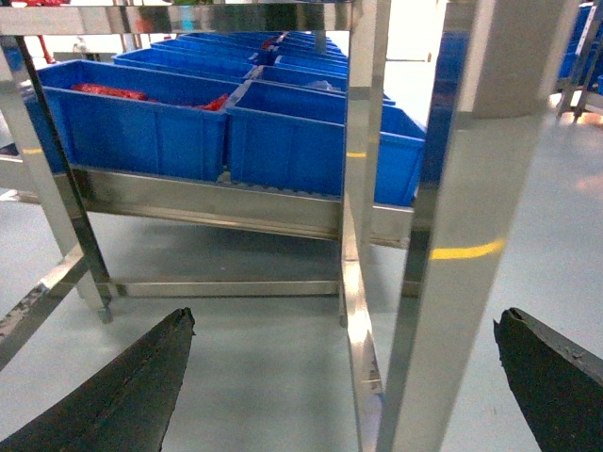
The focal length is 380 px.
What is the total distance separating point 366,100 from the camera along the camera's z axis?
621mm

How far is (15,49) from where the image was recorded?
610mm

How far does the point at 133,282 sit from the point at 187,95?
0.550 metres

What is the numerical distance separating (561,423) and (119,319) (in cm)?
98.0

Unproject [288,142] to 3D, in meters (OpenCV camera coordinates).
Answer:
(-0.045, -0.205, 0.836)

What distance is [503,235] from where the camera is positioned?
0.571 ft

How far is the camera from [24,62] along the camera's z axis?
0.629 metres

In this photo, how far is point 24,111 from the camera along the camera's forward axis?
633 mm

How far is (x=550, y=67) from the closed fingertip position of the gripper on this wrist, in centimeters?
12.4

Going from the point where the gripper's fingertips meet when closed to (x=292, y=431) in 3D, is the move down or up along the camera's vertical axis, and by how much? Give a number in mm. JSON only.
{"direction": "down", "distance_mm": 334}

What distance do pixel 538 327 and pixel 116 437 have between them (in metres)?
0.093

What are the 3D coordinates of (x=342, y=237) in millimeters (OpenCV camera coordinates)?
(68, 7, 757)

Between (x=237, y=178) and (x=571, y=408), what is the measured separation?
2.800 feet

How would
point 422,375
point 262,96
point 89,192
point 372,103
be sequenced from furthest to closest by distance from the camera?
1. point 262,96
2. point 89,192
3. point 372,103
4. point 422,375

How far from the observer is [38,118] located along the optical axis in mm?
659

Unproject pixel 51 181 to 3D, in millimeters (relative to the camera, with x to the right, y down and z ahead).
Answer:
(-486, -101, 702)

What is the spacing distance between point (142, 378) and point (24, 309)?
74.5 centimetres

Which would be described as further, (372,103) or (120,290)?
(120,290)

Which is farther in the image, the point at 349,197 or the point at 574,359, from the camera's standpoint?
the point at 349,197

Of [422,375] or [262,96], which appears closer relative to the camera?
[422,375]

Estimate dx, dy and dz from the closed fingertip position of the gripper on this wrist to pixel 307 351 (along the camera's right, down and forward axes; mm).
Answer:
(-12, 235, 721)

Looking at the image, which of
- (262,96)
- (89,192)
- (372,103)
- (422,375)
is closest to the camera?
(422,375)

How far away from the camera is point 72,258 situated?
0.771 m

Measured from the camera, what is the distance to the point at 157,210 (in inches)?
33.78

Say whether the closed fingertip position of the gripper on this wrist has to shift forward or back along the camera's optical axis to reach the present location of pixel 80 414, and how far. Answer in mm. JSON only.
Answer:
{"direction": "back", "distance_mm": 37}

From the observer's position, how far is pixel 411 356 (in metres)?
0.218

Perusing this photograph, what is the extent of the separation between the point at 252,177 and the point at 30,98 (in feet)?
1.424
